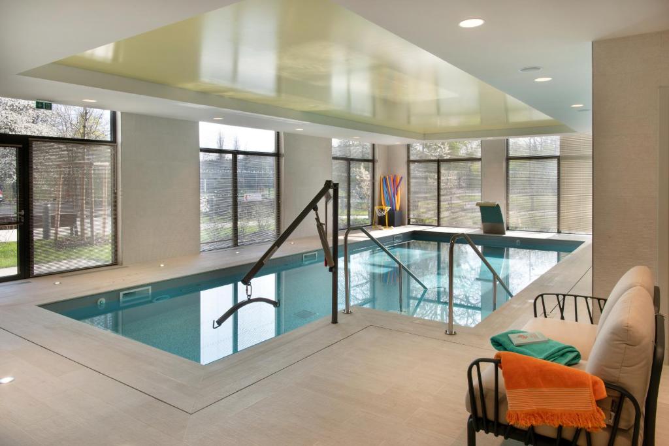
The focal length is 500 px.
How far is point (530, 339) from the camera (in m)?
2.617
